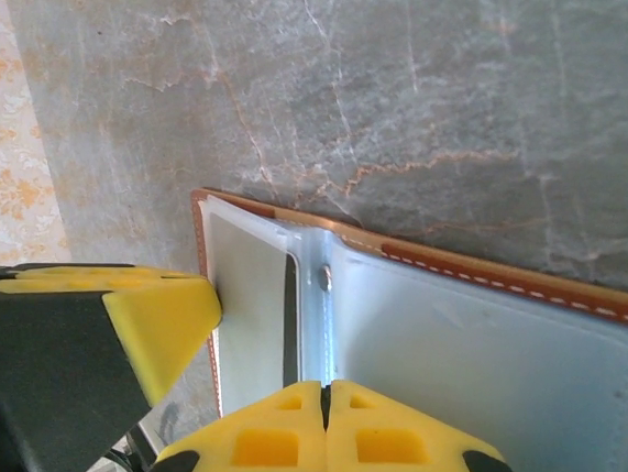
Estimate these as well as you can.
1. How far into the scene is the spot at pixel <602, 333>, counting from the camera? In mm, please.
53 millimetres.
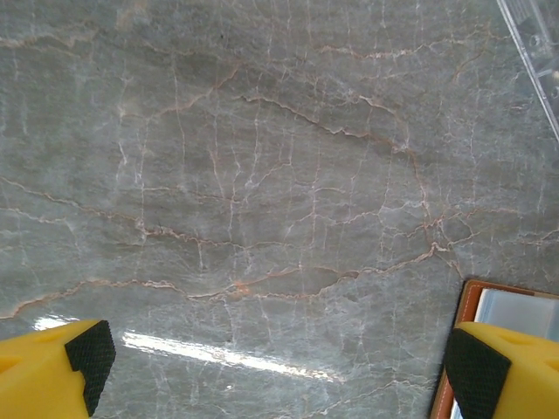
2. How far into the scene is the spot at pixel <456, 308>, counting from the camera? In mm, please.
226 millimetres.
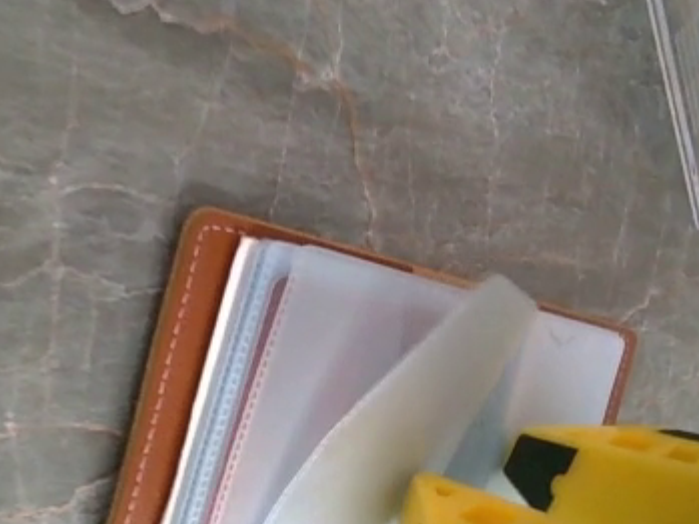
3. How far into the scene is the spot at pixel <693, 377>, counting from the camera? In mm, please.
282 millimetres.
